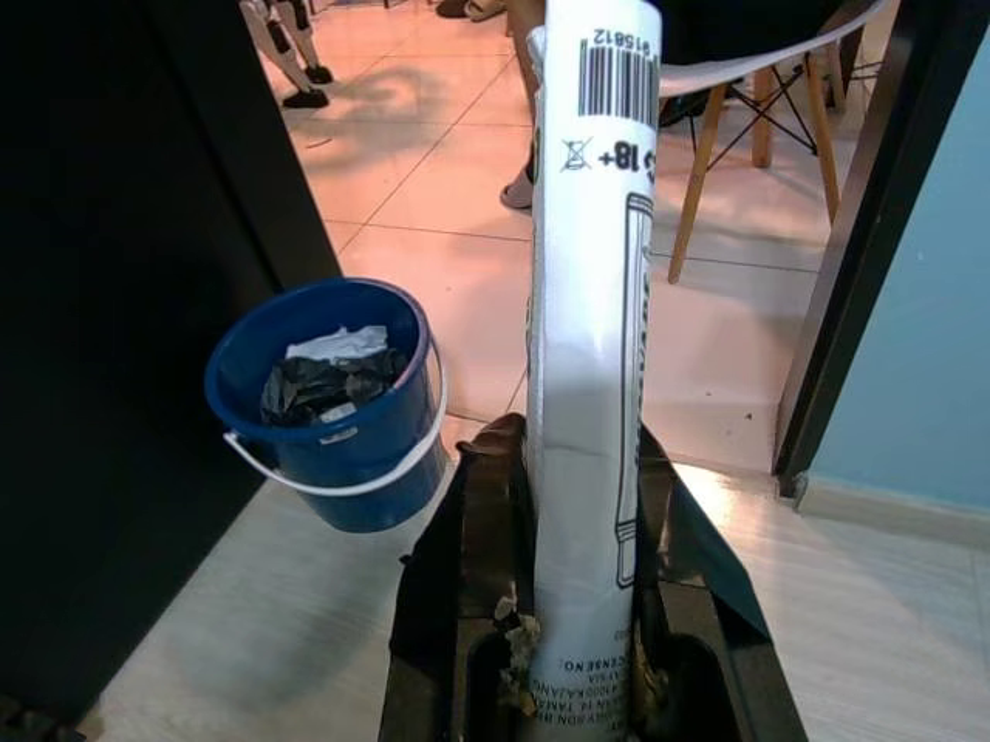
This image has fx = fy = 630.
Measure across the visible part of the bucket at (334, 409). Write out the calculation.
Physical span ~ 36.1 cm
Edge pixels: (292, 291), (378, 529)
Apparent span = sqrt((378 - 292)**2 + (529 - 291)**2) = 253 px
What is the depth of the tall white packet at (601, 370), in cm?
6.9
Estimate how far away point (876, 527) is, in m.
0.831
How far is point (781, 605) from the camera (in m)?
0.781
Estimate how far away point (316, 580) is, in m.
0.884
